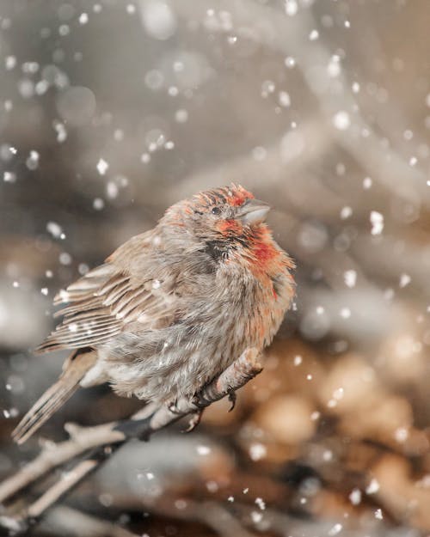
What's the camera depth reading for the house finch @ 173,303?
=> 35.3 cm
Tell me how wide the house finch @ 173,303 is.
=> 5.8 cm
